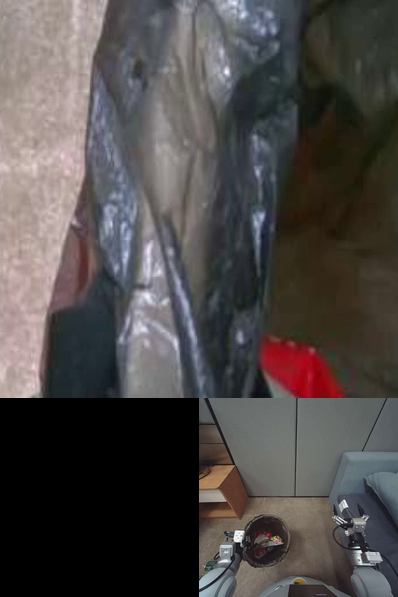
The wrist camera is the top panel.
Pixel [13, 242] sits 0.57m from the camera.
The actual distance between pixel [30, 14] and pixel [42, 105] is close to 0.13m.
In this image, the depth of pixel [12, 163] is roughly 0.61m.
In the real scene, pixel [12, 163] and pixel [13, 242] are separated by 0.08m, point to point.
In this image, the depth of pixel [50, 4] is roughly 0.73m.
